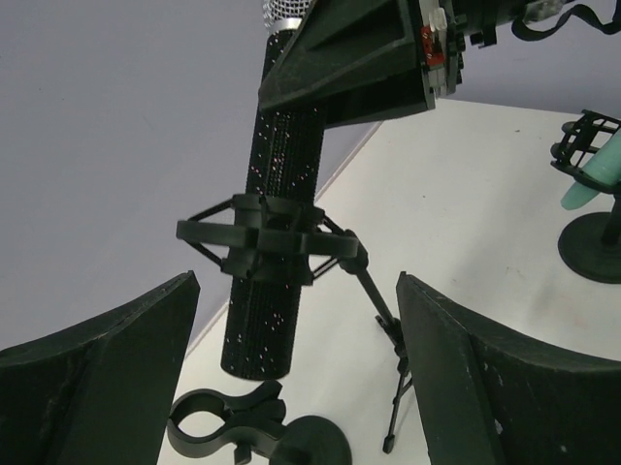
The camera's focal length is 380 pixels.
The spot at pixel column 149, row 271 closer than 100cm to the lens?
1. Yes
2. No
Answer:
1. Yes
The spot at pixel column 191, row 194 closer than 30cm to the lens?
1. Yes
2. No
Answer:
2. No
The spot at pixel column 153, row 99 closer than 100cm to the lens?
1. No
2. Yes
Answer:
2. Yes
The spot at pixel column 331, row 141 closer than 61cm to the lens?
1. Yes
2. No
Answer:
2. No
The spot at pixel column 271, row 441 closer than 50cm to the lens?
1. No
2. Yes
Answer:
2. Yes
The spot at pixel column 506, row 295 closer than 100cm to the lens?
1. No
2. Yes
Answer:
2. Yes
